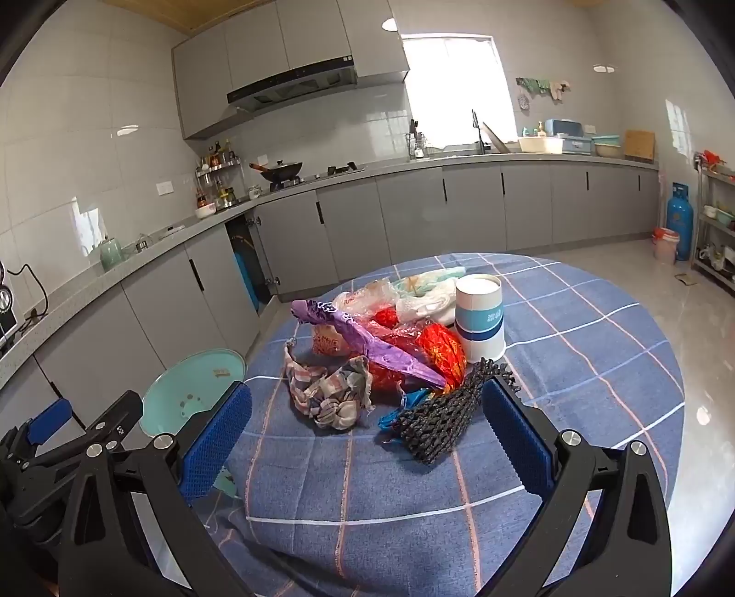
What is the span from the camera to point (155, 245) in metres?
0.786

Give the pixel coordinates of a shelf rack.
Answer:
[709,223]

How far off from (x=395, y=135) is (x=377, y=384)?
2.263 meters

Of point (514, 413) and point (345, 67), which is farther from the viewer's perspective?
point (345, 67)

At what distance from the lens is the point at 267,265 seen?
191.2 centimetres

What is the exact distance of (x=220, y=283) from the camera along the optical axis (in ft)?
4.107

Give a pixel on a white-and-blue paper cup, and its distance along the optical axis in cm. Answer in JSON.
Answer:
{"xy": [480, 316], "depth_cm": 28.3}

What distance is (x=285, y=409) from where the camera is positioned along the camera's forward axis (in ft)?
0.930

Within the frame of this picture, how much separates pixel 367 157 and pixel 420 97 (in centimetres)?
71.4

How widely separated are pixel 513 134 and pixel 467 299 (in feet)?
8.334

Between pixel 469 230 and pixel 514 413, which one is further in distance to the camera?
pixel 469 230

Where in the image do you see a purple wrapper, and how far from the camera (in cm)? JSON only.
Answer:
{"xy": [367, 340], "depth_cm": 28.5}

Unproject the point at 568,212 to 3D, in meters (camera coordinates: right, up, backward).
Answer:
(1.584, 0.688, -1.698)

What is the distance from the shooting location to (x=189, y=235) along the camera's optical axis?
3.283 feet

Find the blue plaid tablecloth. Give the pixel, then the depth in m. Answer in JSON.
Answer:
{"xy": [573, 367], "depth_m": 0.247}

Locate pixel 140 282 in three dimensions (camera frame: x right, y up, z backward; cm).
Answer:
(-73.8, 6.3, -72.6)

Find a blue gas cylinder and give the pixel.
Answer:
[679, 220]

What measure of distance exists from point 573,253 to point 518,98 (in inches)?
57.29

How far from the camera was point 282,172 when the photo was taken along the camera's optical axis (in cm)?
178.4

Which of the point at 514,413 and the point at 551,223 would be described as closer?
the point at 514,413

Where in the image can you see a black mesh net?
(440,422)

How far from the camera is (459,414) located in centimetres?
21.1

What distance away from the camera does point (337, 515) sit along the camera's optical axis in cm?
16.9
